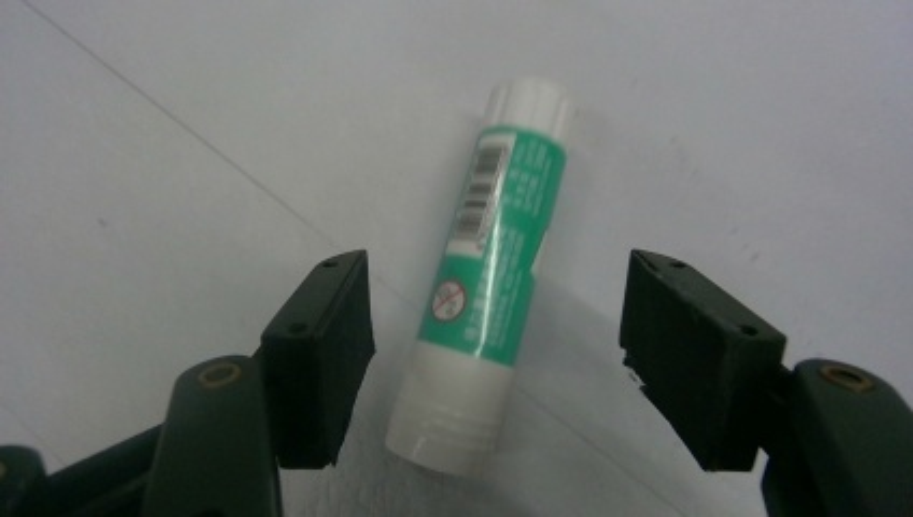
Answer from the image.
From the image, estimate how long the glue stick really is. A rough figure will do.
10 cm
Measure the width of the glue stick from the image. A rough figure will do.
2 cm
